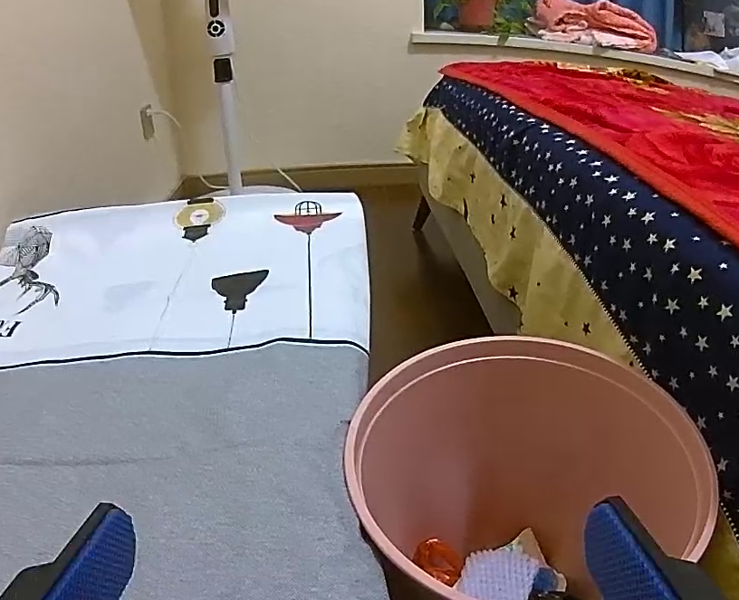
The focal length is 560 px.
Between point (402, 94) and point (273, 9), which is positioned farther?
point (402, 94)

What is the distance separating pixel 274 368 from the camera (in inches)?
16.28

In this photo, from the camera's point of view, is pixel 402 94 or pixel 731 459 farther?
pixel 402 94

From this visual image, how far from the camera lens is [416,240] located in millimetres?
1460

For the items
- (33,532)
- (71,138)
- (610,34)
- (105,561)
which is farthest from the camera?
(610,34)

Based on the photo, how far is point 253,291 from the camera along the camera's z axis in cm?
51.1

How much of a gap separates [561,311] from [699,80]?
5.614 feet

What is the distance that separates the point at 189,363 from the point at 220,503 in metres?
0.152

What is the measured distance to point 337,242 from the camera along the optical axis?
1.964 feet

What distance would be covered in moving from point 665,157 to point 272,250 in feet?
1.349

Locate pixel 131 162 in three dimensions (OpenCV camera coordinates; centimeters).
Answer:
(-58.2, -35.1, 126.1)

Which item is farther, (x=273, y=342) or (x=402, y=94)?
(x=402, y=94)

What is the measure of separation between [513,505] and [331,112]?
1433 millimetres

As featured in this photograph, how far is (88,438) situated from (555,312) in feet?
1.461

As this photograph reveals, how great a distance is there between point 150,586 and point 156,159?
1402 millimetres

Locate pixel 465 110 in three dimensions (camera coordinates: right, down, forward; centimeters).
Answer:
(16.5, -32.6, 90.8)

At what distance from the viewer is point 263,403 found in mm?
378

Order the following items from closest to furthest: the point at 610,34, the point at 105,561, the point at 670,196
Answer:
1. the point at 105,561
2. the point at 670,196
3. the point at 610,34

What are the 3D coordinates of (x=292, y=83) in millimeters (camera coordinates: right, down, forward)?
(-228, -665, 1603)

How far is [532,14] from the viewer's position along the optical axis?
1.875 meters

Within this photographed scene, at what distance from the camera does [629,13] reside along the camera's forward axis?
5.201ft

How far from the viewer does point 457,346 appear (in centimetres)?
43.1

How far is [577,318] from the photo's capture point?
0.510 m
